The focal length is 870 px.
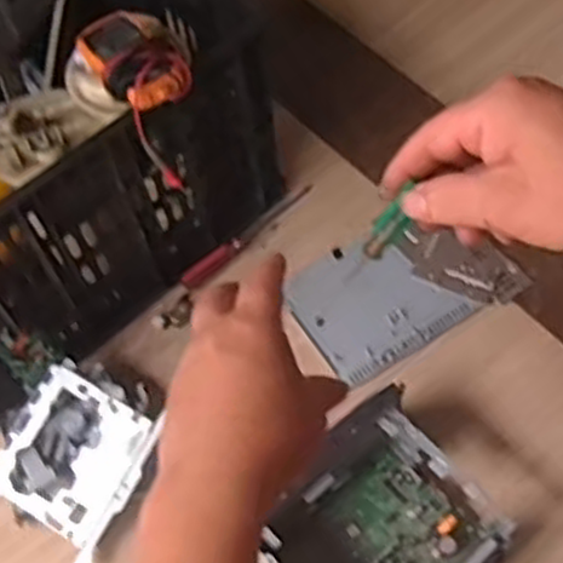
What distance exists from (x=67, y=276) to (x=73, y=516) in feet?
0.79

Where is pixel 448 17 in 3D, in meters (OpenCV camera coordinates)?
(0.250, -0.395, 1.310)

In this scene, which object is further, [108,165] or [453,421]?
[453,421]

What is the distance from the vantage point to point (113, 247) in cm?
92.0

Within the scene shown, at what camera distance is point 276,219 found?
1070 millimetres

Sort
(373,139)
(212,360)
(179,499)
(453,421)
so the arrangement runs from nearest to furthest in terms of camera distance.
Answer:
(179,499), (212,360), (453,421), (373,139)

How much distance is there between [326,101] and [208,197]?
32.1cm

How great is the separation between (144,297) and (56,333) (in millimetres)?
117

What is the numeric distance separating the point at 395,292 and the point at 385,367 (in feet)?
0.28

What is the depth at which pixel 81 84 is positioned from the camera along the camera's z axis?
84.8cm

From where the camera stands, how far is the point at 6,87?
0.93 m

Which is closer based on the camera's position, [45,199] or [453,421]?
[45,199]

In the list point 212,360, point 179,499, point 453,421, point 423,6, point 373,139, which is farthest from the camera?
point 423,6

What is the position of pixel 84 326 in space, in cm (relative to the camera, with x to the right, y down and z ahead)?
(-22.1, 5.0, 97.8)

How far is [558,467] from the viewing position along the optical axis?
866 mm

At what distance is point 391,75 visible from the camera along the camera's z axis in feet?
3.93

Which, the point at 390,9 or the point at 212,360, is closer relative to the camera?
the point at 212,360

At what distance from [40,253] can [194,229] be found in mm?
214

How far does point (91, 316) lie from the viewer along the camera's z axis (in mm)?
975

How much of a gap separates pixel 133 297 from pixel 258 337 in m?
0.61

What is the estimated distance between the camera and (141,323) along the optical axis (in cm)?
101.3

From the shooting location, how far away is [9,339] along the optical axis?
0.88m

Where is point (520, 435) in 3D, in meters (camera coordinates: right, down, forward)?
(0.245, 0.158, 0.890)
